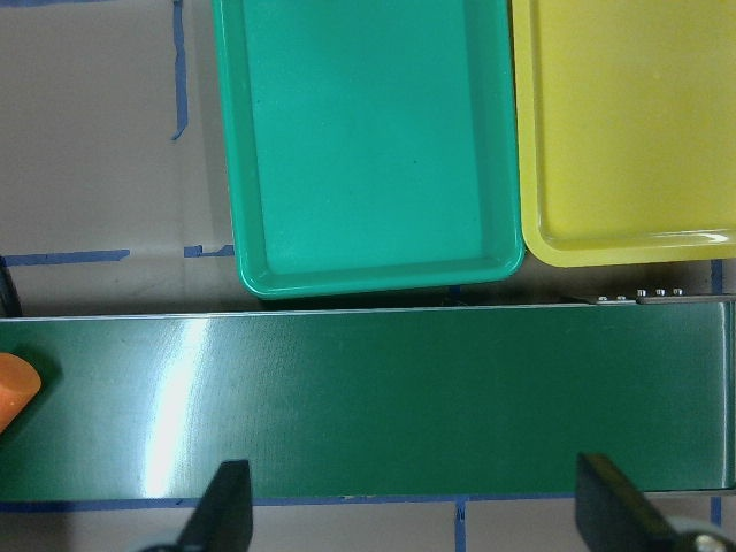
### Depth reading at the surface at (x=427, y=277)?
46 centimeters.

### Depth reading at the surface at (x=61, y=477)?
44 centimeters.

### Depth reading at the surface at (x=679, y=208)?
48 centimeters.

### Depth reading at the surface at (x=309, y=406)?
43 centimeters.

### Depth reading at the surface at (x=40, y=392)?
43 centimeters.

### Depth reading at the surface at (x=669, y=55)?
47 centimeters.

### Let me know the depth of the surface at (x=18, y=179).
50 centimeters.

